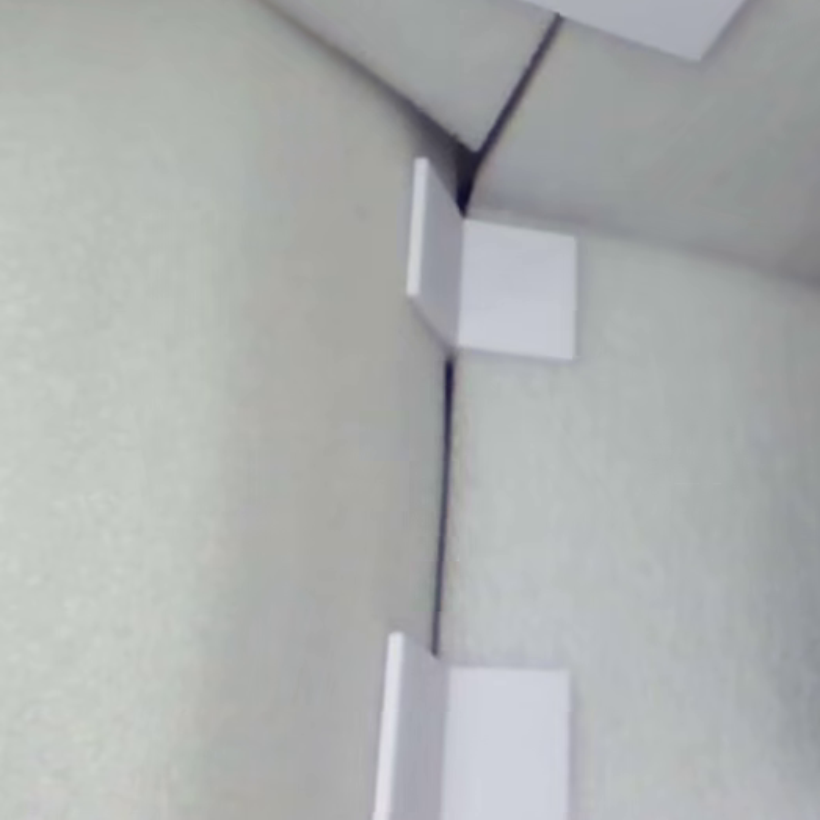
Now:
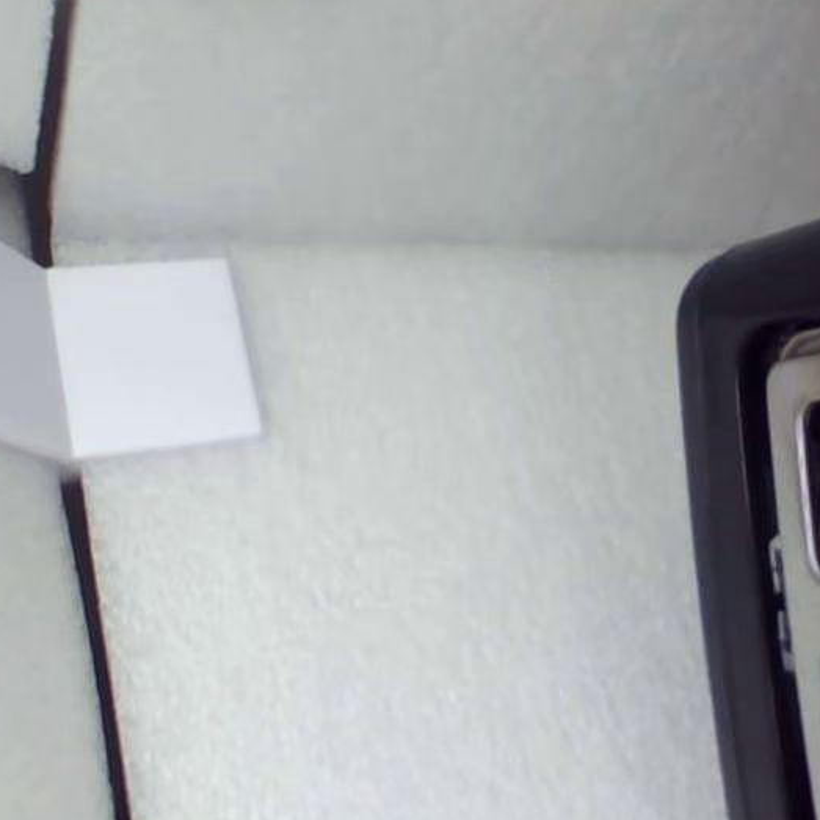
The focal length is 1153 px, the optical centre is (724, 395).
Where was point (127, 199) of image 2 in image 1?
[528, 183]
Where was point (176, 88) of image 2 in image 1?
[585, 114]
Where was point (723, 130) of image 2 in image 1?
out of view
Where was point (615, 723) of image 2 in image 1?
[768, 631]
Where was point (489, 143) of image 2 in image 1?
[776, 191]
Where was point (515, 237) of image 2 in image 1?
[774, 265]
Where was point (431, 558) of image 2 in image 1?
[667, 475]
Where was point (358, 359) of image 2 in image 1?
[648, 325]
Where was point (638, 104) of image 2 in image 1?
out of view
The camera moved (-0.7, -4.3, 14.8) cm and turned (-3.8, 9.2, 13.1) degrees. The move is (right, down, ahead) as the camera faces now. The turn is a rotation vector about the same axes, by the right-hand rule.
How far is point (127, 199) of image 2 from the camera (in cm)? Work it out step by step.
In image 1: (528, 183)
Lens distortion: too large to triangulate
Estimated depth ≈ 42.6 cm
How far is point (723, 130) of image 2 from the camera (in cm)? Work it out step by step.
In image 1: out of view, so can't triangulate
Estimated depth ≈ 50.9 cm
